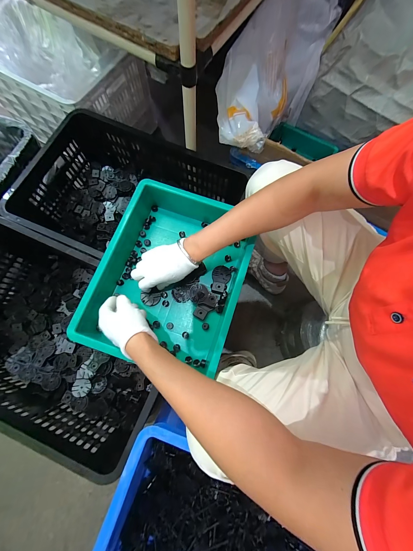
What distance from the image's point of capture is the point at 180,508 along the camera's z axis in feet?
1.695

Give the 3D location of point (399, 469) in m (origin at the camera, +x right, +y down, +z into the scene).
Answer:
(0.152, 0.153, 0.168)

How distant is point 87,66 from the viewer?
663mm

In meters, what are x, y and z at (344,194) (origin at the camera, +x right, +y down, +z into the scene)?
(0.195, -0.115, 0.302)

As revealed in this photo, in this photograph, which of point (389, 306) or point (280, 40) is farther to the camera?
point (280, 40)

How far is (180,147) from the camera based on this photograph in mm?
555

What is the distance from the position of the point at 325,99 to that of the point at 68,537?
151.7 cm

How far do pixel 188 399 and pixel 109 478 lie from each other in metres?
0.288

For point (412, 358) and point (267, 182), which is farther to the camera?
point (267, 182)

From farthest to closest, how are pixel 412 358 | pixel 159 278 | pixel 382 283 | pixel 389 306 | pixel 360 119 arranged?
pixel 360 119
pixel 159 278
pixel 382 283
pixel 389 306
pixel 412 358

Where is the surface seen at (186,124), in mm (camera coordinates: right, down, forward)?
(-48, -353, 501)

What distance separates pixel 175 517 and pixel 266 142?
0.978 meters

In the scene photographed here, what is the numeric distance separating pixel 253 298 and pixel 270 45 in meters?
0.730

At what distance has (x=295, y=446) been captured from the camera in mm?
220

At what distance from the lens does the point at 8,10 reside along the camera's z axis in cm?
70.2

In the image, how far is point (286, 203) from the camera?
1.081 feet

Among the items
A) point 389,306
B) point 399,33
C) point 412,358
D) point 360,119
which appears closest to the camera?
point 412,358

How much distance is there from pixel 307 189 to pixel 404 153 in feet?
0.356

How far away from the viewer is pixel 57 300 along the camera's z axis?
1.931 ft

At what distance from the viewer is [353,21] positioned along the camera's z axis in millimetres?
598

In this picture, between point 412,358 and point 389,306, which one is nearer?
point 412,358

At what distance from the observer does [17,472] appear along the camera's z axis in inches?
24.13

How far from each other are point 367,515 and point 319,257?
351 mm
